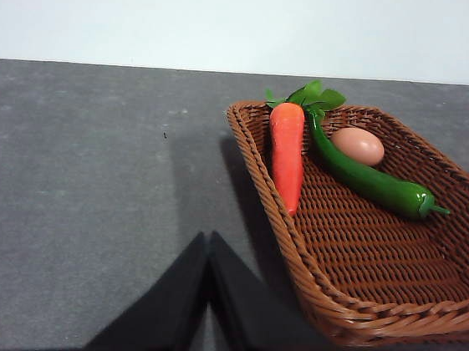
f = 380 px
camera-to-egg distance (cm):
41.1
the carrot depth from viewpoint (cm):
36.7
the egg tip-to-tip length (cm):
5.6
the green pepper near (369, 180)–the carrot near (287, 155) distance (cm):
8.3
